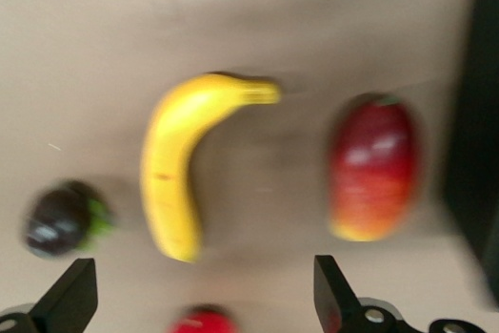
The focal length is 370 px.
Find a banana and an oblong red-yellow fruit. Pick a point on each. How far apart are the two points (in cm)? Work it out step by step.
Banana: pixel (203, 101), depth: about 26.5 cm
Oblong red-yellow fruit: pixel (374, 149), depth: about 24.7 cm
Gap across the image: about 12.1 cm
Depth gap = 26.5 - 24.7 = 1.8 cm
Straight-line distance = sqrt(gap across the image^2 + depth gap^2) = sqrt(12.1^2 + 1.8^2) = 12.2 cm
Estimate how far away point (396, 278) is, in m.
0.355
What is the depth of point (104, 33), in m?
0.286
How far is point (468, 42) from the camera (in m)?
0.259
